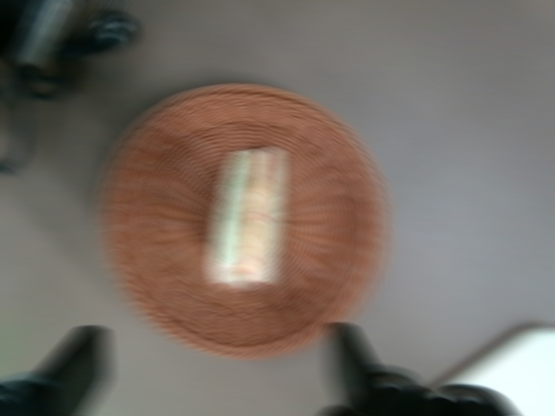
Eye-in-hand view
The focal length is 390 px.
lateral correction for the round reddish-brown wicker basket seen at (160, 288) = left
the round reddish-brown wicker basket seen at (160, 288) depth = 45 cm
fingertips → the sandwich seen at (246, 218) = 20 cm
